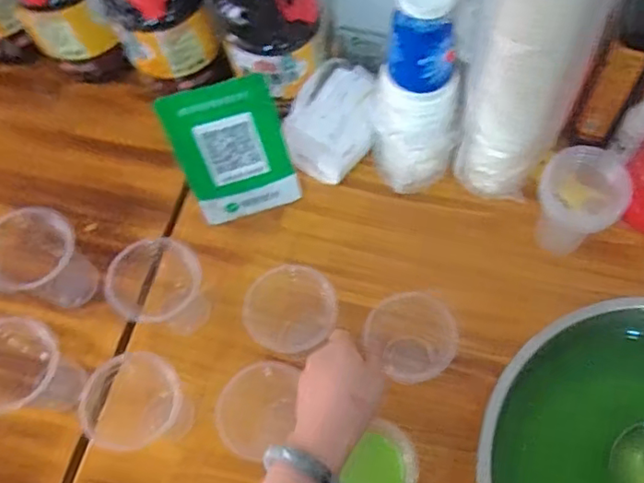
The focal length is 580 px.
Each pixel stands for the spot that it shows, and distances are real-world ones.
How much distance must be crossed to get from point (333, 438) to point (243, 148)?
36.0cm

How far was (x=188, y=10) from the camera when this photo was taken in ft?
2.251

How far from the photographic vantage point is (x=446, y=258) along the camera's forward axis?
0.633 metres

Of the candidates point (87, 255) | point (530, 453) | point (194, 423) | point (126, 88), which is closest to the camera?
point (530, 453)

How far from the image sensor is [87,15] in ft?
2.396

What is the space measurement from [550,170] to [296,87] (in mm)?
303

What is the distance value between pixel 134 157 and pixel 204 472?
0.408 m

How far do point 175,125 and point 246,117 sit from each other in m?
0.069

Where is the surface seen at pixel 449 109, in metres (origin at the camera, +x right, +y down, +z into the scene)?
(0.138, -0.137, 0.618)

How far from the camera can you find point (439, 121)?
62.1 cm

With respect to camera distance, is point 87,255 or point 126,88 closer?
point 87,255

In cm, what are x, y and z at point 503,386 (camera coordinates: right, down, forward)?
(15.7, 12.5, 46.8)

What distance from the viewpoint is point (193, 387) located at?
614mm

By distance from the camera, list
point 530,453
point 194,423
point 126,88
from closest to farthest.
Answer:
point 530,453 < point 194,423 < point 126,88

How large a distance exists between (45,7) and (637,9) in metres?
0.607

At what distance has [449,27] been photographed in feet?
1.754

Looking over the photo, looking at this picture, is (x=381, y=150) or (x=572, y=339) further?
(x=381, y=150)

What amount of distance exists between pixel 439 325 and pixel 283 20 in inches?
13.93

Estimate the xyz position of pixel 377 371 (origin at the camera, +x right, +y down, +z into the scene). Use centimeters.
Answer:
(4.5, 10.3, 44.1)

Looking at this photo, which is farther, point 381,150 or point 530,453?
point 381,150

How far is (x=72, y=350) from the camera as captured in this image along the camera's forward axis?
623 mm

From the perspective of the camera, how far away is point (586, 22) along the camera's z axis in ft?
1.590

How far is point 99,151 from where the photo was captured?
788 mm
